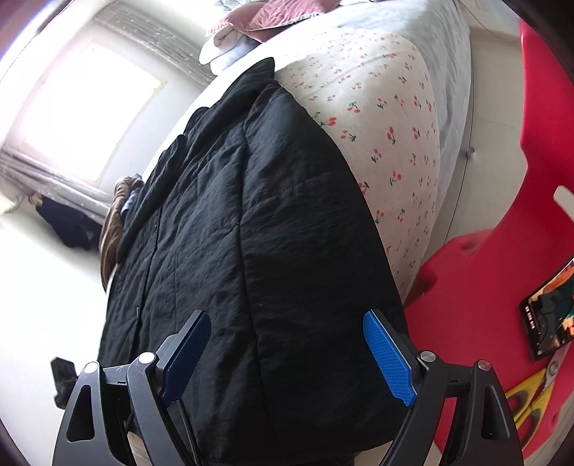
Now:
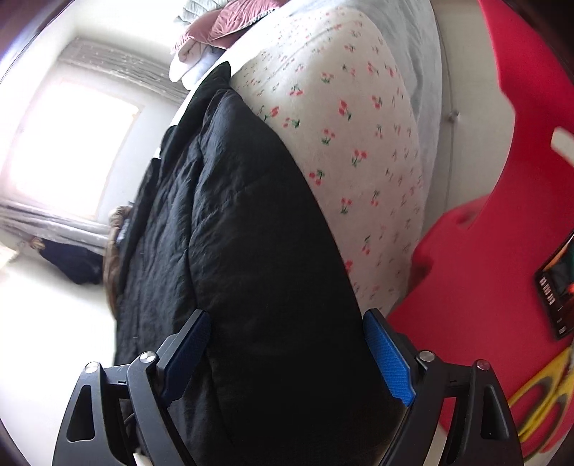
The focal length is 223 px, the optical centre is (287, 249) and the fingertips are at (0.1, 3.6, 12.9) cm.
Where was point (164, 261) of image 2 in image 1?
[199, 234]
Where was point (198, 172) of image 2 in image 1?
[245, 157]
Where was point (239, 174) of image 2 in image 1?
[300, 168]
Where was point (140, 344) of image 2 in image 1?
[149, 314]
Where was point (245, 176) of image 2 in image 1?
[306, 171]
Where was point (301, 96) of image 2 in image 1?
[358, 114]
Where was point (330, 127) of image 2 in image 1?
[379, 148]
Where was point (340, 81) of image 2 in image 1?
[391, 109]
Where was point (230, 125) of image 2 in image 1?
[291, 122]
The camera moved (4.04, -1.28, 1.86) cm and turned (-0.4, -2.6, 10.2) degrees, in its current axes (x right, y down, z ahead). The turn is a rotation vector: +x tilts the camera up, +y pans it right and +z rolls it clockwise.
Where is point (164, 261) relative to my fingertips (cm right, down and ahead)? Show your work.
Same point in image 1: (199, 234)
Lens distortion: too large to triangulate
Estimated depth ≈ 19.1 cm
Right of the camera ≈ -11.9 cm
Down from the camera ≈ 1.1 cm
From the fingertips = (right, down, depth) - fingertips = (-11.9, 1.1, 19.1) - (0.1, 3.6, 12.9) = (-12.0, -2.5, 6.2) cm
Between the fingers? no
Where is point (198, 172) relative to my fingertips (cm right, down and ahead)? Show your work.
Same point in image 1: (245, 157)
Lens distortion: too large to triangulate
Estimated depth ≈ 21.2 cm
Right of the camera ≈ -9.5 cm
Down from the camera ≈ -8.2 cm
From the fingertips = (right, down, depth) - fingertips = (-9.5, -8.2, 21.2) - (0.1, 3.6, 12.9) = (-9.6, -11.8, 8.3) cm
Between the fingers? no
